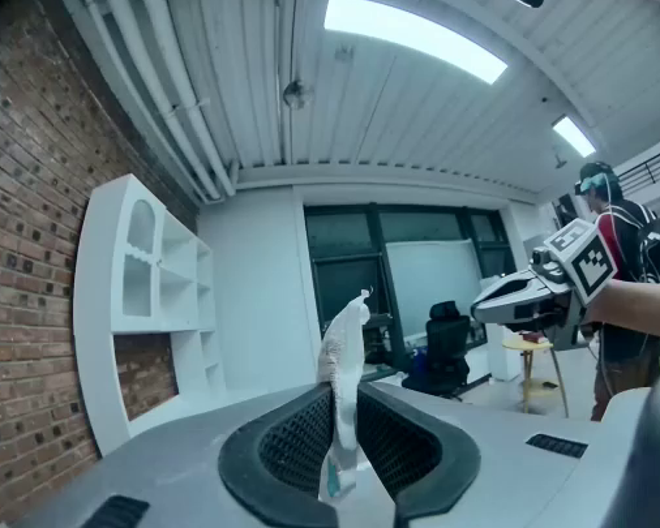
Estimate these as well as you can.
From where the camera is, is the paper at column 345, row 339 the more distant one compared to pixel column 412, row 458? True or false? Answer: True
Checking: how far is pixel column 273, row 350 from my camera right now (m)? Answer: 1.641 m
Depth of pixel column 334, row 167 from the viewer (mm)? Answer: 2162 mm
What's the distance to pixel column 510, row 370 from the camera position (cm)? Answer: 162.4 cm
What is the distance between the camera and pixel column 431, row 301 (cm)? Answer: 231.7 cm
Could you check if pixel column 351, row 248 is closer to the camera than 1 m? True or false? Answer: False
